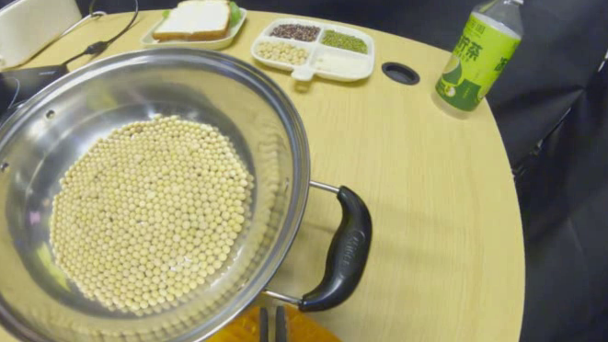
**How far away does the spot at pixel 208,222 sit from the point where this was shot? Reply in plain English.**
From the lens, the spot at pixel 208,222 is about 0.210 meters away.

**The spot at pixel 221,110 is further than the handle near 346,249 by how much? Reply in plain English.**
The camera's distance to the spot at pixel 221,110 is greater than its distance to the handle near 346,249 by 0.103 meters.

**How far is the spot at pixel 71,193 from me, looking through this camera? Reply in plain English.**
The camera sees the spot at pixel 71,193 at a depth of 0.203 meters.

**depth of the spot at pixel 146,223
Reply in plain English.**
Seen from the camera, the spot at pixel 146,223 lies at a depth of 0.204 meters.

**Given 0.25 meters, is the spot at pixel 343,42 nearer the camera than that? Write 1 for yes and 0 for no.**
0

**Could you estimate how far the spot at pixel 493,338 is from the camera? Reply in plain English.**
The spot at pixel 493,338 sits 0.175 meters from the camera.

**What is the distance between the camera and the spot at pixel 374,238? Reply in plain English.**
The scene depth at the spot at pixel 374,238 is 0.228 meters.

